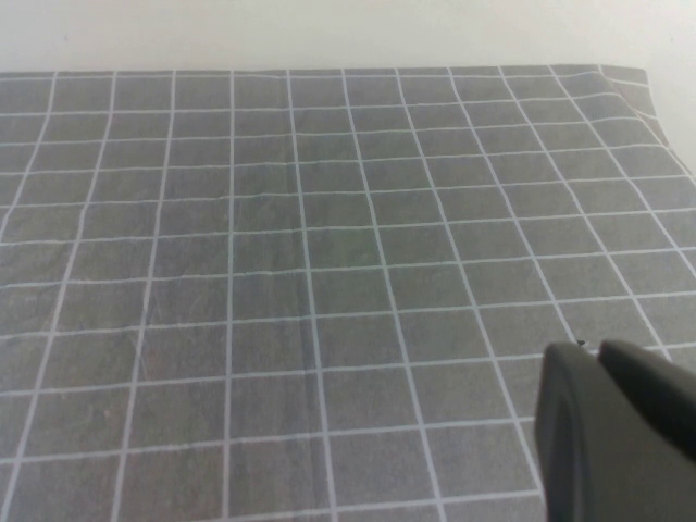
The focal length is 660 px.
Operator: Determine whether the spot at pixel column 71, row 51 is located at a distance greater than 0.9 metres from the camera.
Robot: no
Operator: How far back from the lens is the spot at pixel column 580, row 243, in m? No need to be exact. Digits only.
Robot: 0.40
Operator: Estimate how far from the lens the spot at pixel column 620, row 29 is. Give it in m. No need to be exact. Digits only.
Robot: 0.57
